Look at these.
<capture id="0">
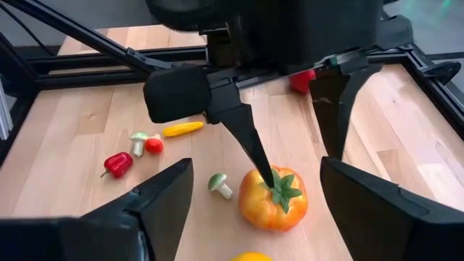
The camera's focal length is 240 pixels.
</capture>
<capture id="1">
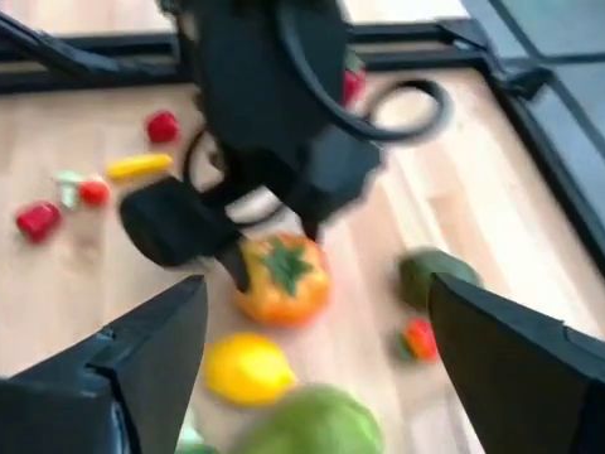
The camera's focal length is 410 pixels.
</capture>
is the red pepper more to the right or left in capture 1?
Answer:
left
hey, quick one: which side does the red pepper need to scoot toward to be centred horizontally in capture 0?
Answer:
right
